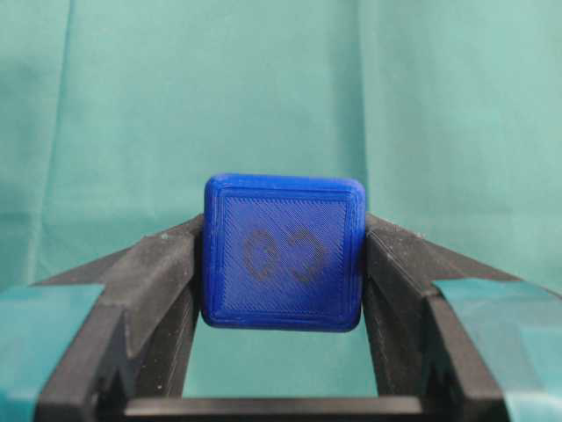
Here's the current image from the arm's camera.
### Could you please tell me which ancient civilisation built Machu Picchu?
Machu Picchu was built by the Inca civilisation in the 15th century.

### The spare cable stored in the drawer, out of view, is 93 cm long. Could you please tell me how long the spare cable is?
93 cm

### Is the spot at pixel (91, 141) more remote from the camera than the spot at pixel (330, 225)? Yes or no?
Yes

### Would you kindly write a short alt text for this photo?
A gripper holds a blue block in front of a pale green cloth-like background.

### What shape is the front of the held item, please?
Roughly square with rounded corners

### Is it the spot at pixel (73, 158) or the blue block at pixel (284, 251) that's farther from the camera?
The spot at pixel (73, 158)

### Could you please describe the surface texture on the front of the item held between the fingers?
Fine ridges or lines

